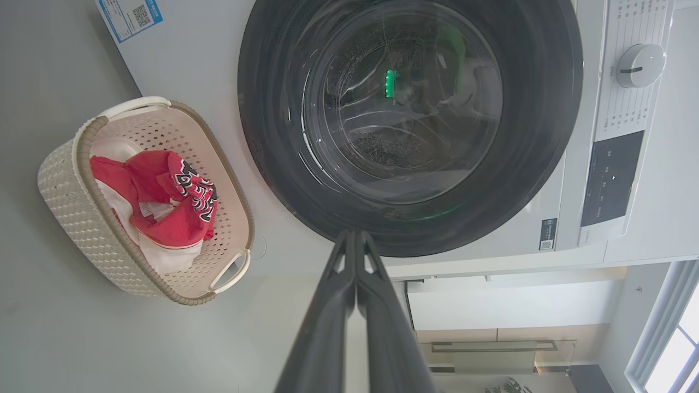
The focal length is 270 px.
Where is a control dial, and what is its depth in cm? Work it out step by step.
Position in the image: (638, 65)
Edge pixels: (640, 44), (640, 88)
Span in pixels = 88 - 44 = 44 px
True span ~ 5.0 cm
Depth = focal length * true span / span in pixels = 270 * 5.0 / 44 = 30.7 cm
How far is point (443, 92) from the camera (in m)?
0.40
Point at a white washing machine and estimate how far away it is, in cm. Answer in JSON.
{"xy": [196, 82], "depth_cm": 42.4}
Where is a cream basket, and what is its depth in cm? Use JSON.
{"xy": [70, 191], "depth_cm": 28.5}
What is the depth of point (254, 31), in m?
0.35
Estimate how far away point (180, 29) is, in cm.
39.5
